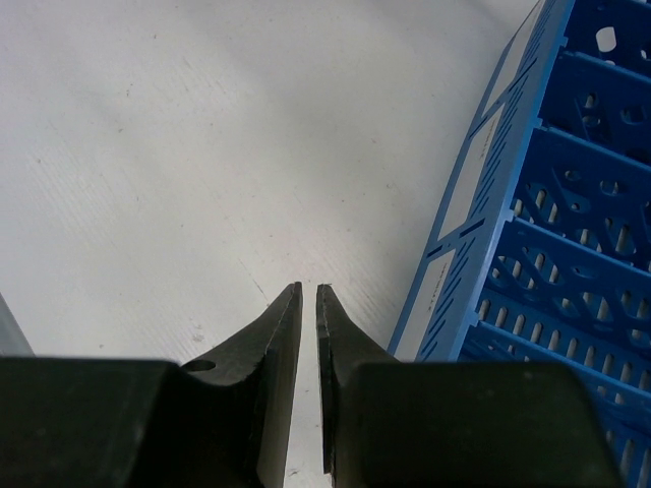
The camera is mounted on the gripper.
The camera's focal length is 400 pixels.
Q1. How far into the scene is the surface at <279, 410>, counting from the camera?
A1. 10.2 cm

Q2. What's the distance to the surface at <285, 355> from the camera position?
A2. 11.1 cm

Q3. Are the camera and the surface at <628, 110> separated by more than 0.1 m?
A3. Yes

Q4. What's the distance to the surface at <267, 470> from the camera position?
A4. 8.3 cm

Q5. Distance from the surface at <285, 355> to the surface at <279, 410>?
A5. 1.5 cm

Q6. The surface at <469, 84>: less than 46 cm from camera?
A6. Yes

